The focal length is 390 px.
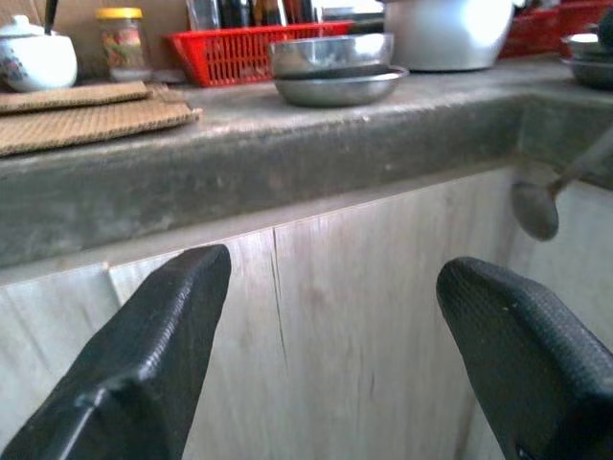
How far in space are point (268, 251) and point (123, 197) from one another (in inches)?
5.61

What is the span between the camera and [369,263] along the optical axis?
453 mm

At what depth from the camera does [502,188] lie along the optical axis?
49.1cm

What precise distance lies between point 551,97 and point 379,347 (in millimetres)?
366

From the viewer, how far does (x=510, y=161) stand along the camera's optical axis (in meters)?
0.478

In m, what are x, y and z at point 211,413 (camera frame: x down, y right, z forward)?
(0.220, -0.116, 0.459)

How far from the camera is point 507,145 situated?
0.466 m

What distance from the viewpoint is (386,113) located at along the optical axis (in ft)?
1.261

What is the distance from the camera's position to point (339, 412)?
56.2 centimetres

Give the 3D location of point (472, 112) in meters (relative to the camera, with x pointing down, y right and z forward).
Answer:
(-0.127, 0.179, 0.422)

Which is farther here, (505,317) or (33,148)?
(33,148)

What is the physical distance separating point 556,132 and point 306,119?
28.4 centimetres

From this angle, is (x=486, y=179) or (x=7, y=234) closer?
(x=7, y=234)

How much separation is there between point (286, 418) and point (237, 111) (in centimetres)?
39.9

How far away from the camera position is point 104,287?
34.1cm

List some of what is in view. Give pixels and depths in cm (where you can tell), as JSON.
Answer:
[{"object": "spoon", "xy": [533, 208]}, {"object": "cabinet", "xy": [365, 308], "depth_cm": 48.3}]

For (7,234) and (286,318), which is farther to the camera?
(286,318)

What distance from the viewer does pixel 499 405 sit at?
0.075 meters
